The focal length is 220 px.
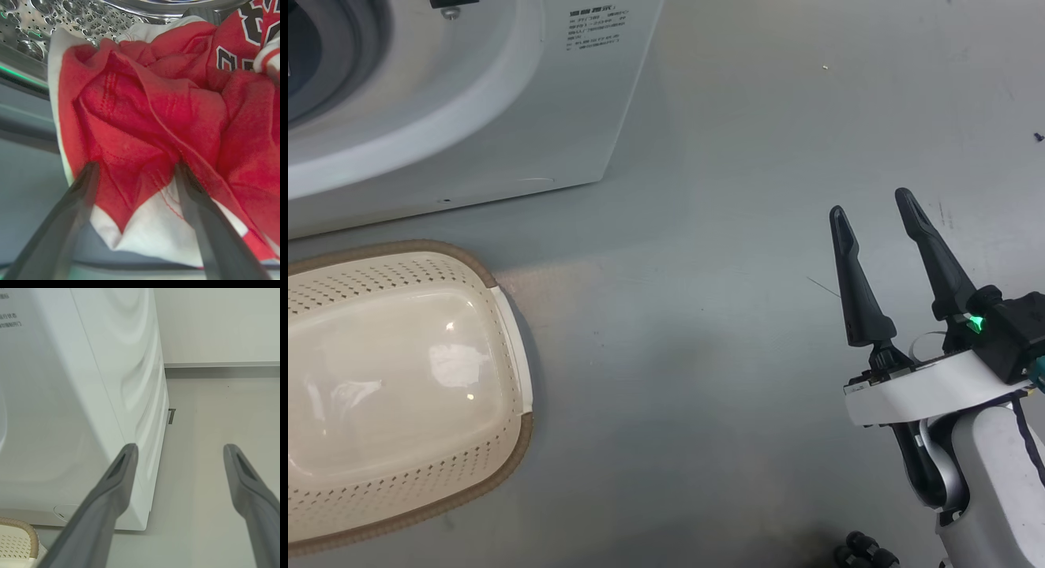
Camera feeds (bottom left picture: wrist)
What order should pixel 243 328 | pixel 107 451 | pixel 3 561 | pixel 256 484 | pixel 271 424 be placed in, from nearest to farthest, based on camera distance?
pixel 256 484 → pixel 107 451 → pixel 3 561 → pixel 271 424 → pixel 243 328

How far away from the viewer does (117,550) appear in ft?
1.48

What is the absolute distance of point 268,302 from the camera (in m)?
0.64

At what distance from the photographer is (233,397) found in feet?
2.55

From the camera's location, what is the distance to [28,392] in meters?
0.24

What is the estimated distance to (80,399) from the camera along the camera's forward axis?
9.38 inches

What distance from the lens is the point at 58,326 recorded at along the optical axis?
0.20 metres

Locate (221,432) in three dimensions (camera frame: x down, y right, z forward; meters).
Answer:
(0.010, 0.251, 0.661)

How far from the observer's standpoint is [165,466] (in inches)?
23.57

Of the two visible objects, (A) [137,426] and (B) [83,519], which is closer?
(B) [83,519]

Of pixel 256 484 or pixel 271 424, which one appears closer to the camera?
pixel 256 484

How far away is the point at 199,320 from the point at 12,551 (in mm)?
803

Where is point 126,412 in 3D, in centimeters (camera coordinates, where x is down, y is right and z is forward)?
(-2.6, -2.2, 35.8)

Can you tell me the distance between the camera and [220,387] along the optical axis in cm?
83.4

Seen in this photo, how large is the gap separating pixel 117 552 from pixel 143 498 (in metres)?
0.13

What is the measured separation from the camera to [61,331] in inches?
8.15

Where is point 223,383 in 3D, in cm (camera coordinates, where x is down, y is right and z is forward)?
(-18.3, 33.0, 85.4)

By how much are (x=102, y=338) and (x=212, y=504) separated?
1.353ft

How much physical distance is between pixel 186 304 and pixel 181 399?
0.31m

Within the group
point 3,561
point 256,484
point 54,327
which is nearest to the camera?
point 256,484

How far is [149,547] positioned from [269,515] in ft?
1.44

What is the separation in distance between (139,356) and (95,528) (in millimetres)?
412

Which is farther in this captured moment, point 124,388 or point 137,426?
point 137,426
